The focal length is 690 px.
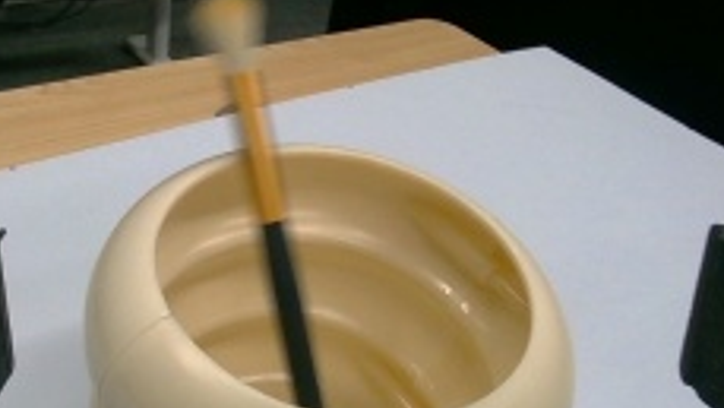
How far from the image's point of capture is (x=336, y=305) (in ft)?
0.65

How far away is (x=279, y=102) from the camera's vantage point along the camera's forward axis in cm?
38.5

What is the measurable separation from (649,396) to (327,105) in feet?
0.72

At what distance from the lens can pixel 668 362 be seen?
0.29 m

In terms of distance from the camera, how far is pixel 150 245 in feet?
0.43

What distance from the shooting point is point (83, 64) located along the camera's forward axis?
173.7 centimetres

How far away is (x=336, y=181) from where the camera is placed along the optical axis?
175 millimetres

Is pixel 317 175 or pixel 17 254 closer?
pixel 317 175

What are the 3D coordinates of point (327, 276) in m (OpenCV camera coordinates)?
(-0.010, 0.020, 0.191)

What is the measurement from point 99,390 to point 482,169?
282 millimetres

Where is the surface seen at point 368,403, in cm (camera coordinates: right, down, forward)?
(0.1, 6.0, 20.9)

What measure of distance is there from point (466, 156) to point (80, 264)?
8.47 inches

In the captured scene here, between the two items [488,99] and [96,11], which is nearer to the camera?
[488,99]

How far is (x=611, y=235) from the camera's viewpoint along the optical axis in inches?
13.98

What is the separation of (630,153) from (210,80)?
0.26 m

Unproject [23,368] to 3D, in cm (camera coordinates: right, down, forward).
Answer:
(-11.2, 5.5, 21.5)

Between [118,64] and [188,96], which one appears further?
[118,64]

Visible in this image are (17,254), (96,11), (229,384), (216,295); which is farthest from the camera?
(96,11)

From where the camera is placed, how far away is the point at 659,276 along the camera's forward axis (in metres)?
0.34

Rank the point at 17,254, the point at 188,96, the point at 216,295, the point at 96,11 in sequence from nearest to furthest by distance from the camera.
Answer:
the point at 216,295
the point at 17,254
the point at 188,96
the point at 96,11

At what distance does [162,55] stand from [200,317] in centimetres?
169.7

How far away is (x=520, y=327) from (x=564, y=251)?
0.644 feet

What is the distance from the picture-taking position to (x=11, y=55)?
169.4 centimetres
